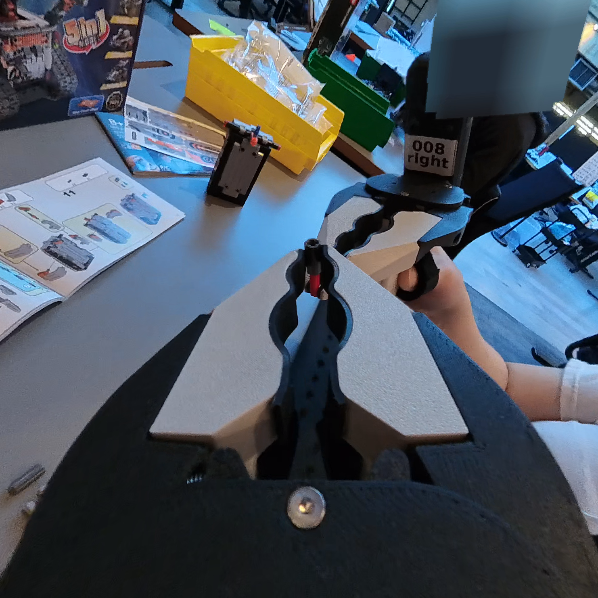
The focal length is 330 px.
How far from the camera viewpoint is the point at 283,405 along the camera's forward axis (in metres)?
0.074

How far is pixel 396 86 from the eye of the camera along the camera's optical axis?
1396 mm

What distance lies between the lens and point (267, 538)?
49 millimetres

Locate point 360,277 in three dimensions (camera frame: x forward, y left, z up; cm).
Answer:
(11.1, -2.2, 0.8)

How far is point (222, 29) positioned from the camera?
0.919 m

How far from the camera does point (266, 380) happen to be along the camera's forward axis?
0.253 ft

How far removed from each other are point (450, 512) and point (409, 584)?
1.2 centimetres

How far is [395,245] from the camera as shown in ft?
0.568

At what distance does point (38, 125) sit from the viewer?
1.321 ft

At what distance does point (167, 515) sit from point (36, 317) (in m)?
0.302

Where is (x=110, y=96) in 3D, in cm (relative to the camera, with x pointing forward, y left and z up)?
(45.9, 26.3, 28.8)

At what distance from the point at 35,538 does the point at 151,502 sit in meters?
0.018

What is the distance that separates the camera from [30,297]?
0.271 metres

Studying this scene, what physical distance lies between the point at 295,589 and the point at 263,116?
0.671 metres

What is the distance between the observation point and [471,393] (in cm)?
7.1

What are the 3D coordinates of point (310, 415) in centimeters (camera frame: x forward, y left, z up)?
(32.8, -1.4, -11.4)

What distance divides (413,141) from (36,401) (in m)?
0.337
